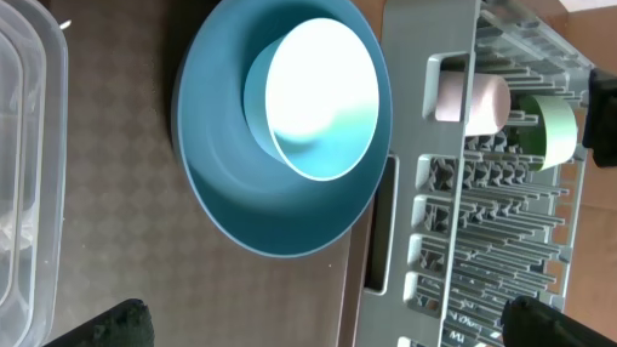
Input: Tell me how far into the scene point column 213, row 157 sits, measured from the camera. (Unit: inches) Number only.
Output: 11.6
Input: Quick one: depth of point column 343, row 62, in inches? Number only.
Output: 12.9
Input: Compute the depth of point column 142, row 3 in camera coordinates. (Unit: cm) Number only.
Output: 25.3
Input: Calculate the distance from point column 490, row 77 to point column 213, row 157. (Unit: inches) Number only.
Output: 10.5
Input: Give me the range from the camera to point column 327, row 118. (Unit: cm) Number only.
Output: 35.1
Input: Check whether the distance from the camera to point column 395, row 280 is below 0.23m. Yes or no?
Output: no
